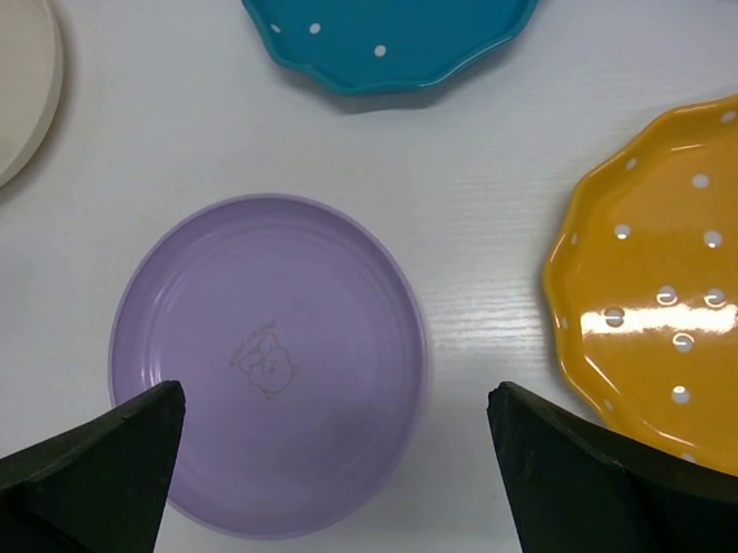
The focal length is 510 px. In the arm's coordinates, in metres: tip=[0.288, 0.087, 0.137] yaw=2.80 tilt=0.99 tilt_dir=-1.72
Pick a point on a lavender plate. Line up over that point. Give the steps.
Lavender plate: at (270, 305)
Spot straight below the gripper: (412, 383)
Error right in the picture ≈ -0.086 m
Error up in the picture ≈ 0.048 m
Picture right, in the arm's axes = (cos(yaw), sin(yaw)) = (cos(2.80), sin(2.80)) = (-0.942, 0.335)
Picture up, in the arm's axes = (-sin(yaw), cos(yaw)) = (-0.335, -0.942)
Move = error right · picture right + error up · picture up = -0.086 · (-0.942, 0.335) + 0.048 · (-0.335, -0.942) = (0.065, -0.074) m
Goal = tip + move = (0.288, 0.087) + (0.065, -0.074) = (0.353, 0.013) m
Length of the move = √(0.065² + (-0.074)²) = 0.098 m
Lined up to begin with (within 0.02 m)? 0.098 ≥ 0.02, so no
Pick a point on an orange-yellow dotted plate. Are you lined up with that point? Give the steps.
Orange-yellow dotted plate: at (648, 279)
Spot straight below the gripper: (412, 383)
Error right in the picture ≈ 0.123 m
Error up in the picture ≈ 0.051 m
Picture right, in the arm's axes = (cos(yaw), sin(yaw)) = (cos(2.80), sin(2.80)) = (-0.942, 0.335)
Picture up, in the arm's axes = (-sin(yaw), cos(yaw)) = (-0.335, -0.942)
Move = error right · picture right + error up · picture up = 0.123 · (-0.942, 0.335) + 0.051 · (-0.335, -0.942) = (-0.133, -0.007) m
Goal = tip + move = (0.288, 0.087) + (-0.133, -0.007) = (0.155, 0.080) m
Length of the move = √((-0.133)² + (-0.007)²) = 0.133 m
Lined up (within 0.02 m)? 0.133 ≥ 0.02, so no
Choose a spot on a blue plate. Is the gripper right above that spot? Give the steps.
Blue plate: at (362, 46)
Spot straight below the gripper: (412, 383)
Error right in the picture ≈ -0.023 m
Error up in the picture ≈ 0.202 m
Picture right, in the arm's axes = (cos(yaw), sin(yaw)) = (cos(2.80), sin(2.80)) = (-0.942, 0.335)
Picture up, in the arm's axes = (-sin(yaw), cos(yaw)) = (-0.335, -0.942)
Move = error right · picture right + error up · picture up = -0.023 · (-0.942, 0.335) + 0.202 · (-0.335, -0.942) = (-0.046, -0.198) m
Goal = tip + move = (0.288, 0.087) + (-0.046, -0.198) = (0.242, -0.111) m
Length of the move = √((-0.046)² + (-0.198)²) = 0.203 m
Lined up (within 0.02 m)? 0.203 ≥ 0.02, so no
